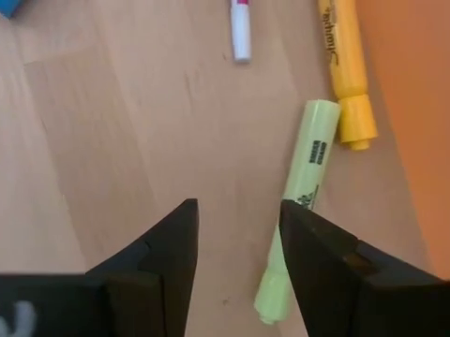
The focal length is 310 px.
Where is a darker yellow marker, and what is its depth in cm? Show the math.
Location: (343, 69)
Edges: (331, 76), (365, 71)
Size in pixels = √((365 - 331)² + (76 - 71)²) = 34 px
Actual size ≈ 1.7 cm
Distance from the camera = focal length × actual size / size in pixels = 310 × 1.7 / 34 = 15.5 cm
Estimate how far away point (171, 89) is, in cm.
17.0
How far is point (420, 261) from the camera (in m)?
0.177
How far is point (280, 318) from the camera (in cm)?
15.8
